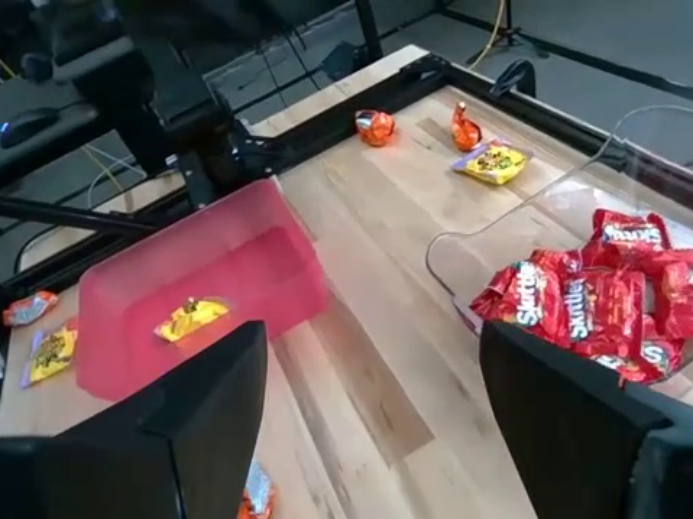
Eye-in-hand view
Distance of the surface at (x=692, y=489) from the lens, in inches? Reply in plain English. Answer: From the viewpoint of this photo, the surface at (x=692, y=489) is 2.0 inches away.
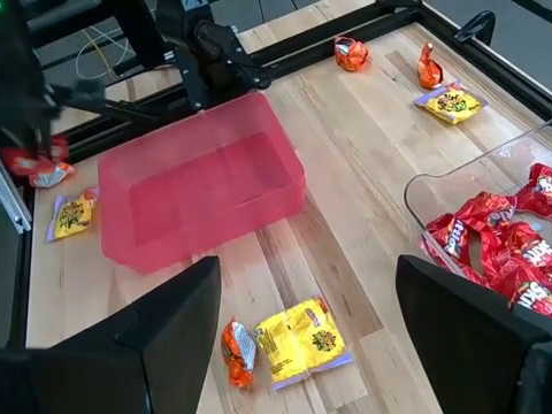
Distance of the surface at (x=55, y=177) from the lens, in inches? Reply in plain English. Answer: From the viewpoint of this photo, the surface at (x=55, y=177) is 23.9 inches away.
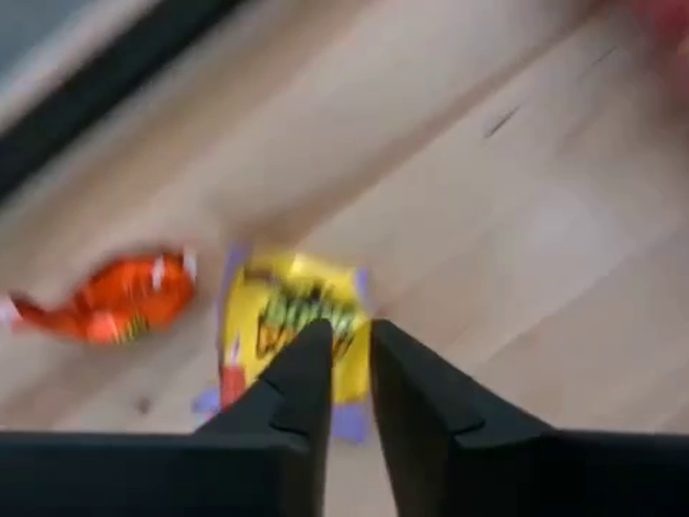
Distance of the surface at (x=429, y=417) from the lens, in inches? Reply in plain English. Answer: From the viewpoint of this photo, the surface at (x=429, y=417) is 2.7 inches away.
